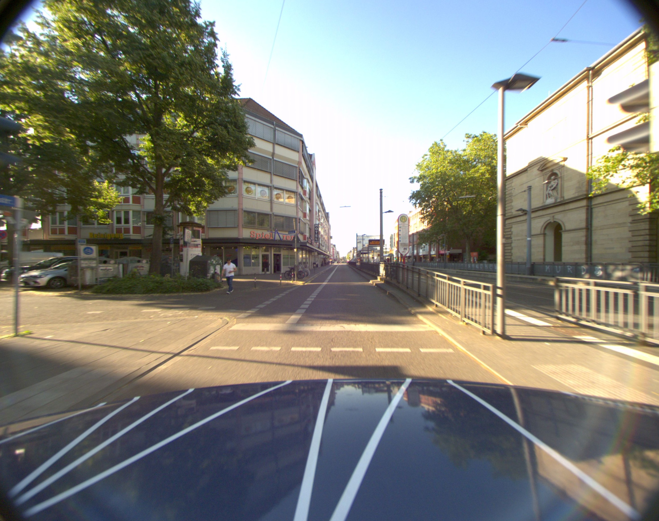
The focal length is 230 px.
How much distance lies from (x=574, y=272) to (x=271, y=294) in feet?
56.0

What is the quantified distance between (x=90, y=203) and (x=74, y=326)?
19169 millimetres

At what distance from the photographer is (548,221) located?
21179mm

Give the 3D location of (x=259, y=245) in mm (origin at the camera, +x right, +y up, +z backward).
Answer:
(-7135, 1802, -23124)

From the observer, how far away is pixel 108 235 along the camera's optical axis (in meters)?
22.2

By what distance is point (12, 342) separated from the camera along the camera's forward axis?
4543 mm

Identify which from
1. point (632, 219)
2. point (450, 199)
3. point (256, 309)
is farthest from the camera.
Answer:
point (450, 199)

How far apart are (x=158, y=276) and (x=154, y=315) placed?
6.87 m

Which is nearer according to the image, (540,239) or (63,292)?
(63,292)

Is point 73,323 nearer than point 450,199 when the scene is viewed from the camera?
Yes

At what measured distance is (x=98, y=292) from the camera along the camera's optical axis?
33.8 feet

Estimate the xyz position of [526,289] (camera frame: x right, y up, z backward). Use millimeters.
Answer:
(9400, -1288, -11128)

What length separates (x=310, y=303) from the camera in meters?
8.77

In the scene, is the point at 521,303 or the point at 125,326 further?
the point at 521,303

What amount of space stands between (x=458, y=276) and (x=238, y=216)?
2061 centimetres

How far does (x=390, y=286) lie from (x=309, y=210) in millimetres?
23702

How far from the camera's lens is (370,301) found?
29.3 feet

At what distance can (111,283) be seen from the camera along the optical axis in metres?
11.1

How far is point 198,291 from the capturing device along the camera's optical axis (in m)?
11.0

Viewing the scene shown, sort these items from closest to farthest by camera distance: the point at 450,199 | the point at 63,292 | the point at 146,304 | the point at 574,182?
the point at 146,304
the point at 63,292
the point at 574,182
the point at 450,199

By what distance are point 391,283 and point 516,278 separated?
9350 mm

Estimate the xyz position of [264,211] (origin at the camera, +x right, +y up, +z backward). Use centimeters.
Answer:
(-701, 542, -2426)

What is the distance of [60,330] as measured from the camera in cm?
549
